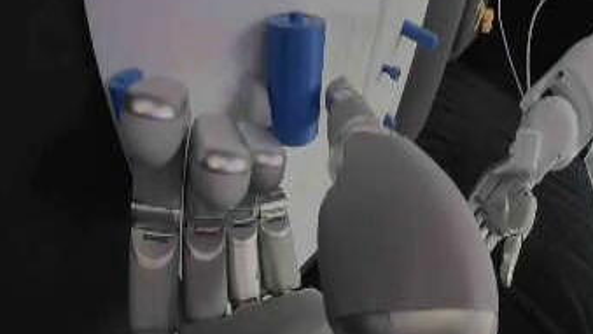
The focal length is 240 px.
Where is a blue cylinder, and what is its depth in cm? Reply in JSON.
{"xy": [293, 39], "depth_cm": 11.0}
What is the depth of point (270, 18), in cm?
11.8
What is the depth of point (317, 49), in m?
0.117
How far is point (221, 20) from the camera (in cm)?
10.7
